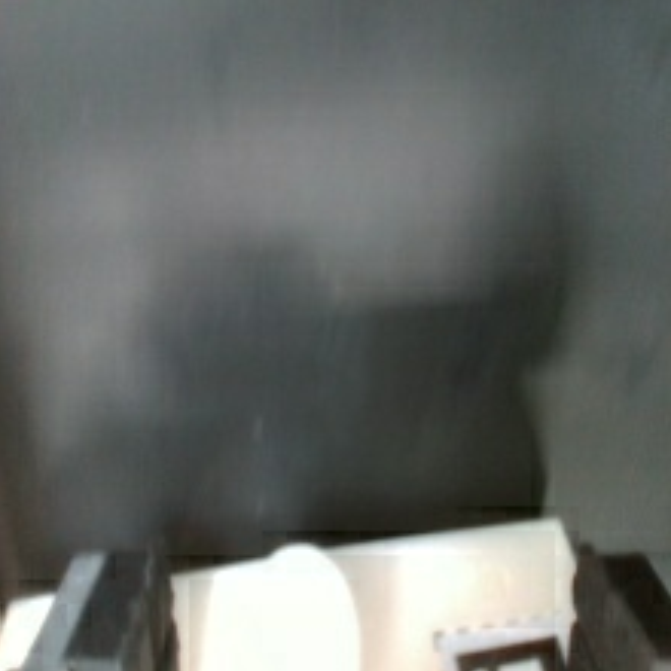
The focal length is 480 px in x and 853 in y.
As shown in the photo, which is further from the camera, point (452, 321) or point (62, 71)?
point (452, 321)

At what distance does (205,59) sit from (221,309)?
0.02m

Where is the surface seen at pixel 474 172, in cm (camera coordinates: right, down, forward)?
(2.2, -1.5, 7.8)

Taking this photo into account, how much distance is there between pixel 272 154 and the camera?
7.4 centimetres

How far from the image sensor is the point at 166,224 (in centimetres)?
7.6

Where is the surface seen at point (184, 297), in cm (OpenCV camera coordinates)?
(-2.5, -0.4, 8.1)

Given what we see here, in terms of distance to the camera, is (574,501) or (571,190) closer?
(571,190)

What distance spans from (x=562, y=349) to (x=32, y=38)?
0.09 m

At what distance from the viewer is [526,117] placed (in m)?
0.08

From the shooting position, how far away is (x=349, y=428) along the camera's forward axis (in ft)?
0.31

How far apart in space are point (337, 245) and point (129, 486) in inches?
1.89

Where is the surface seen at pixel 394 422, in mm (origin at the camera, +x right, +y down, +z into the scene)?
(12, 10, 94)

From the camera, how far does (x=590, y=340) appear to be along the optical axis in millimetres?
92

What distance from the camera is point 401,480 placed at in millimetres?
99

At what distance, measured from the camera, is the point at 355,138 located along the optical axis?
0.07m

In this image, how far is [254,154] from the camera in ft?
0.24

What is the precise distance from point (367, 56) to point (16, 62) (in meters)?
0.05

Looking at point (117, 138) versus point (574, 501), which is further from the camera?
point (574, 501)

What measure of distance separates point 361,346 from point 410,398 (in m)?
0.01

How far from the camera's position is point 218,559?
92mm

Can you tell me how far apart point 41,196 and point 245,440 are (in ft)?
0.13
